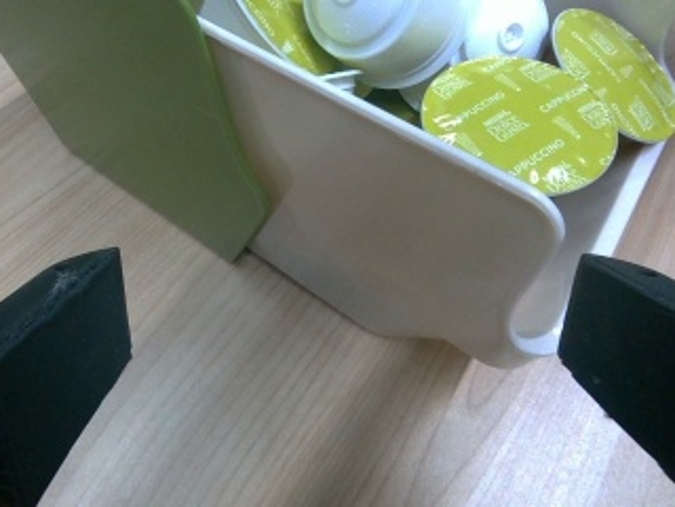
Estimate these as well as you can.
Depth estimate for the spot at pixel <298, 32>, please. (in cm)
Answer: Its depth is about 13.7 centimeters.
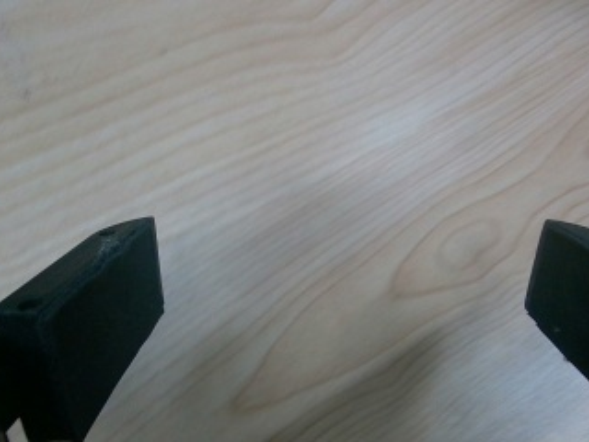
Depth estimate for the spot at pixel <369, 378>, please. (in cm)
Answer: Its depth is about 11.3 centimeters.
